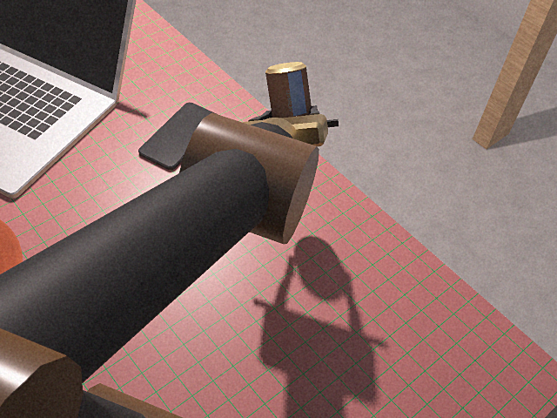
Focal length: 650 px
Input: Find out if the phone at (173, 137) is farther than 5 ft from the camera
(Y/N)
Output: N
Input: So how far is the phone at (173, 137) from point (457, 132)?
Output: approx. 5.3 ft
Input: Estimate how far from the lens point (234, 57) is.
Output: approx. 8.5 ft
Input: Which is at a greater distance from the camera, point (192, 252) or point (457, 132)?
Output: point (457, 132)
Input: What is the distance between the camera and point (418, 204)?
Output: approx. 7.2 ft
